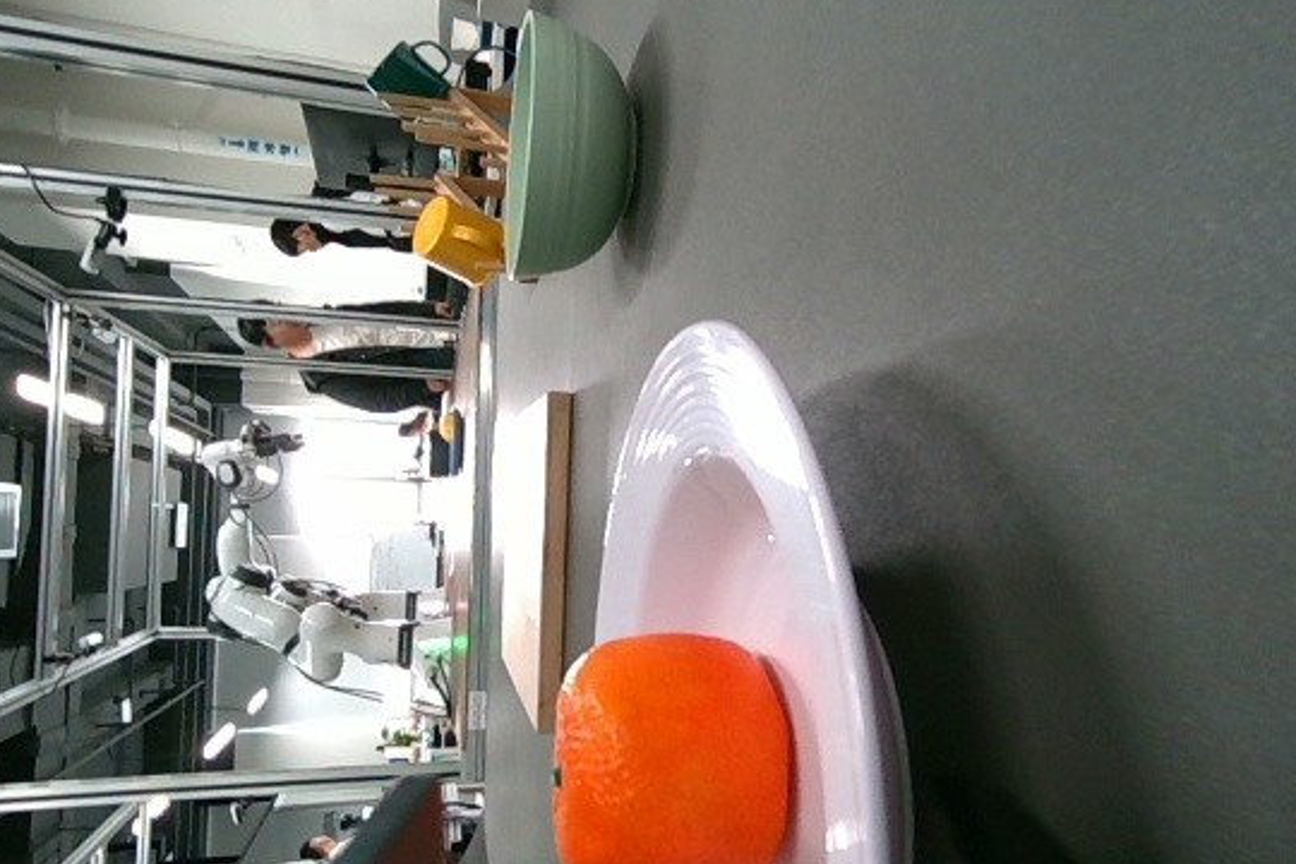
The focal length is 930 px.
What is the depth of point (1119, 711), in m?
0.135
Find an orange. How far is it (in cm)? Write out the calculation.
Pixel: (673, 776)
Edge pixels: (555, 766), (790, 766)
Size in the image = 790 - 555 = 235 px
True size: about 5.8 cm
Depth = focal length * true size / size in the image = 930 * 5.8 / 235 = 23.0 cm
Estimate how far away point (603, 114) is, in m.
0.440
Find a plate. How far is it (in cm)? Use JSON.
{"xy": [726, 548], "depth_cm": 26.6}
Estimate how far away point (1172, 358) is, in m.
0.128
